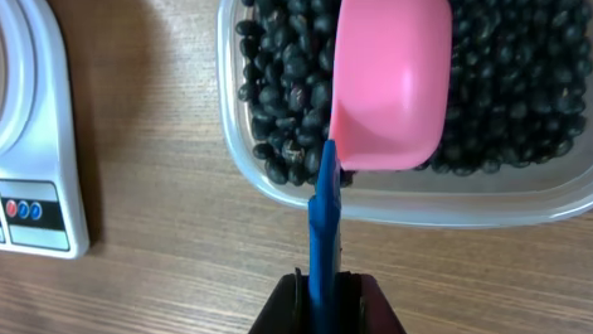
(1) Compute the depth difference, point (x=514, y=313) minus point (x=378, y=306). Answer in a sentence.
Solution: Depth difference is 5.4 in.
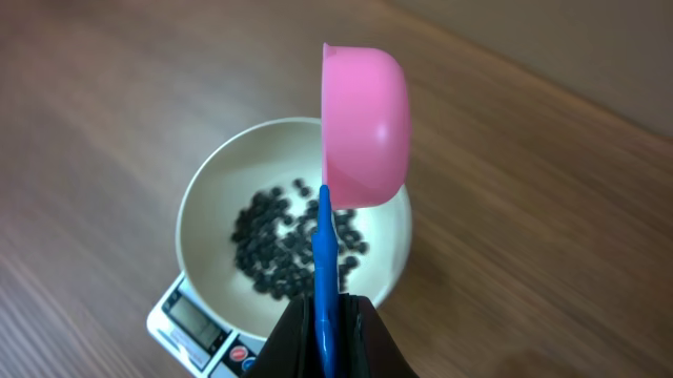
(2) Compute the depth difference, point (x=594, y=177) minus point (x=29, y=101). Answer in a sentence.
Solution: Depth difference is -2.7 in.
